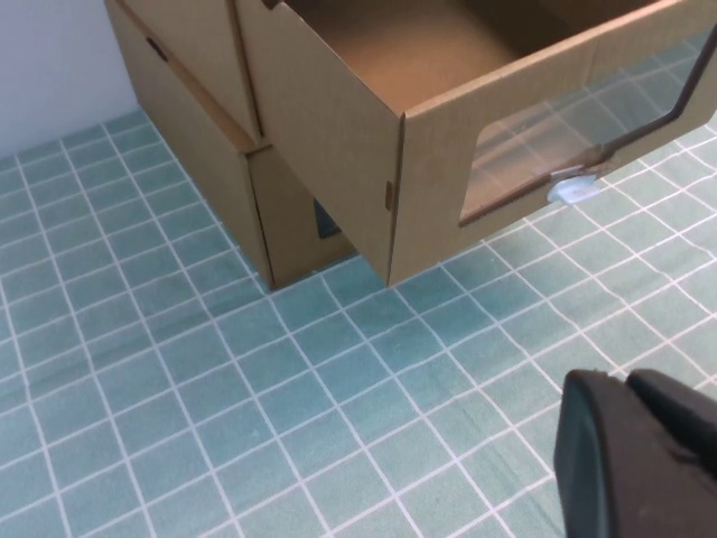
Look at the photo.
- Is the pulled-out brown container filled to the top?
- No, it looks empty.
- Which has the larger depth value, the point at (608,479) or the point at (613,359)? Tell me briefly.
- The point at (613,359) is further.
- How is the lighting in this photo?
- The scene is evenly lit with soft light and no harsh shadows.
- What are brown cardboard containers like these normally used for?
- Storing or packing things.
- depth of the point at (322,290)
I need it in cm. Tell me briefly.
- The point at (322,290) sits about 55.8 cm away.
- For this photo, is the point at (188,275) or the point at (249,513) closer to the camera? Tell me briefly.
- It's the point at (249,513).
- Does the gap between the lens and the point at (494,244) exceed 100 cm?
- No.
